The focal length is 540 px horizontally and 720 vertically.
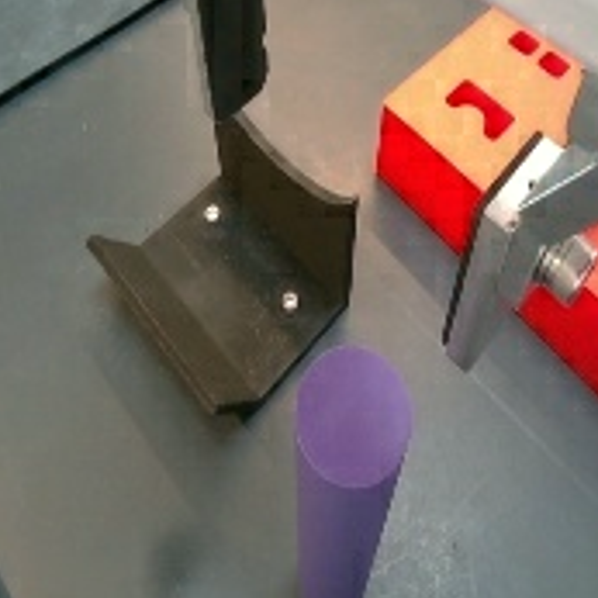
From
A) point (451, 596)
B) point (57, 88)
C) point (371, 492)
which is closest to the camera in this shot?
point (371, 492)

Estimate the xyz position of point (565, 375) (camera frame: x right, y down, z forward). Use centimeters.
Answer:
(16.1, 3.4, 31.9)

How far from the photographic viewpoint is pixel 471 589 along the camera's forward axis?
26.8 centimetres

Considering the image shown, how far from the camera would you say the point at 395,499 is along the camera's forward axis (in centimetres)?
28.9

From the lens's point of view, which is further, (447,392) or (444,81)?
(444,81)

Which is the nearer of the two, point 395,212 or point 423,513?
point 423,513

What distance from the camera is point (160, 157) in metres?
0.402

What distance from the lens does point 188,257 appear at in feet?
1.158

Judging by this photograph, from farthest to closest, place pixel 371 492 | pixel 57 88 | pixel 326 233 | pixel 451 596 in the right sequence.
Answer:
pixel 57 88, pixel 326 233, pixel 451 596, pixel 371 492

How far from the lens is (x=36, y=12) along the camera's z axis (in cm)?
43.7

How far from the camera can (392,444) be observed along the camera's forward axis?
0.470ft

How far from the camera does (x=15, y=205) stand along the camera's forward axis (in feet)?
1.260

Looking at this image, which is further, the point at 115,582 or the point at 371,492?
the point at 115,582

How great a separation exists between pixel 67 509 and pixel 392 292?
211 mm

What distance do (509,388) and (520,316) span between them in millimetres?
40

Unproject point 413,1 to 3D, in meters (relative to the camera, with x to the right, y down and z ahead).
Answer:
(0.103, -0.202, 0.483)

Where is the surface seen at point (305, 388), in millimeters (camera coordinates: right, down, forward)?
(2, 19, 151)

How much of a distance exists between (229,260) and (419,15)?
26.0 centimetres

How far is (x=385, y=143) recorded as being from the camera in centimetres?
36.8

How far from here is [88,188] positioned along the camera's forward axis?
1.280 feet

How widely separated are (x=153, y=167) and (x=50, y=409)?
0.151 metres

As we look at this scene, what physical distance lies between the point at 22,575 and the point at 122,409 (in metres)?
0.079

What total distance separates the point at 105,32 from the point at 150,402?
27.3 centimetres
